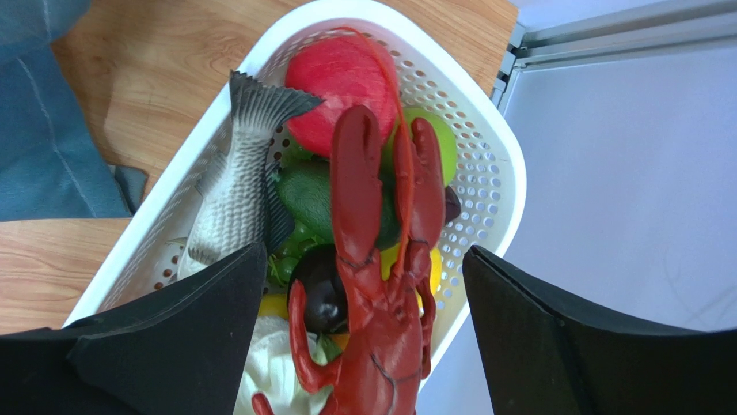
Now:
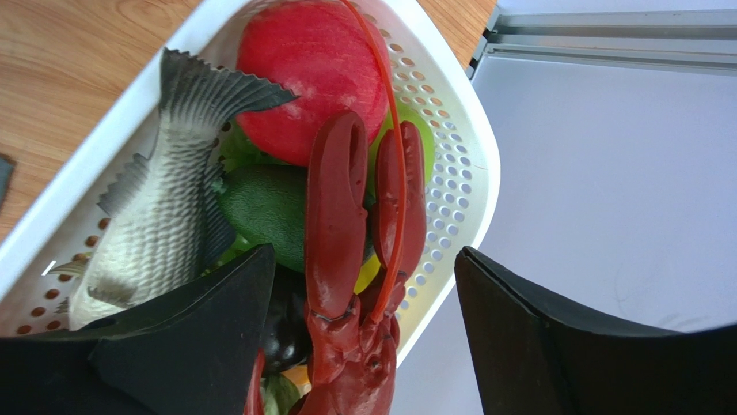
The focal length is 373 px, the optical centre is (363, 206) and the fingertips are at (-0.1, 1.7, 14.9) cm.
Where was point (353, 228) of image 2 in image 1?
[367, 191]
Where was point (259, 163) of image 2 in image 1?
[307, 160]
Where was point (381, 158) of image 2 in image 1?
[396, 145]
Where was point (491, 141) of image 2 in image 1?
[507, 134]
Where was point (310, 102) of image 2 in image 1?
[336, 106]
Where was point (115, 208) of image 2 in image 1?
[205, 190]
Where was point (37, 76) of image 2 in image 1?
[163, 115]
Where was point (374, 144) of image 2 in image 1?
[390, 135]
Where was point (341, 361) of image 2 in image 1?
[370, 307]
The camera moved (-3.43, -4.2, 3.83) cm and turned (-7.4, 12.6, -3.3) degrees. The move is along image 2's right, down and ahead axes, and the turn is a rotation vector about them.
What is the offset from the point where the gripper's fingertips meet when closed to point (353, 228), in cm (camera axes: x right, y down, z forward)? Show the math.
Same point in image 1: (367, 191)
Lens distortion: small
Corrected for the turn = (367, 191) rotated by (7.4, -12.6, 3.3) degrees = (286, 139)
Shift in y = 139 − 228 = -89 px
Pixels from centre = 139 − 206 = -67 px
Depth = (focal length × move down − pixels from centre × move ahead) ÷ shift = (373 × (-4.2) − (-67) × 3.83) ÷ (-89) = (-1566.6 − (-256.61)) ÷ (-89) = -1309.99 ÷ (-89) = 14.7 cm
Right of the camera = (x − centre x) × depth ÷ focal length = (353 − 363) × 14.7 ÷ 373 = -0.4 cm
Down from the camera = (y − centre y) × depth ÷ focal length = (228 − 206) × 14.7 ÷ 373 = 0.9 cm
Offset = (right, down, depth) − fingertips = (-0.4, 0.9, 14.7) − (-0.1, 1.7, 14.9) = (-0.3, -0.8, -0.2) cm
Between the fingers? yes
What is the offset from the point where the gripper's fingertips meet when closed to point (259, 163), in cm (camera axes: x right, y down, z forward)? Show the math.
Same point in image 1: (307, 160)
Lens distortion: small
Corrected for the turn = (307, 160) rotated by (7.4, -12.6, 3.3) degrees = (221, 100)
Shift in y = 100 − 163 = -63 px
Pixels from centre = 100 − 206 = -106 px
Depth = (focal length × move down − pixels from centre × move ahead) ÷ shift = (373 × (-4.2) − (-106) × 3.83) ÷ (-63) = (-1566.6 − (-405.98)) ÷ (-63) = -1160.62 ÷ (-63) = 18.4 cm
Right of the camera = (x − centre x) × depth ÷ focal length = (259 − 363) × 18.4 ÷ 373 = -5.1 cm
Down from the camera = (y − centre y) × depth ÷ focal length = (163 − 206) × 18.4 ÷ 373 = -2.1 cm
Offset = (right, down, depth) − fingertips = (-5.1, -2.1, 18.4) − (-0.1, 1.7, 14.9) = (-5.0, -3.8, 3.5) cm
Between the fingers? no
